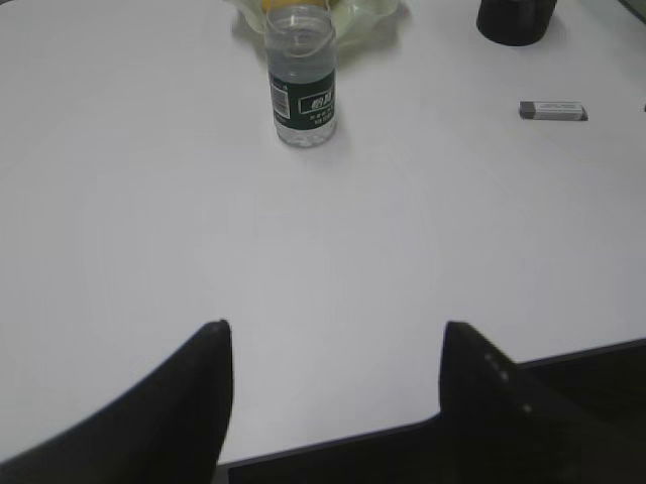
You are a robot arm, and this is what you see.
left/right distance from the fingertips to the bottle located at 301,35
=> 0.022 meters to the left
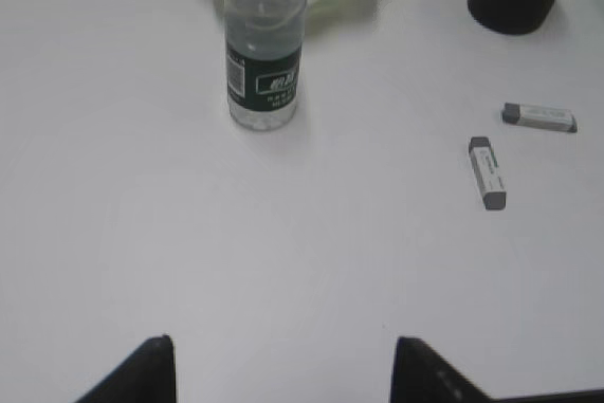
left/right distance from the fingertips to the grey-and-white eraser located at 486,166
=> 0.169 meters to the right
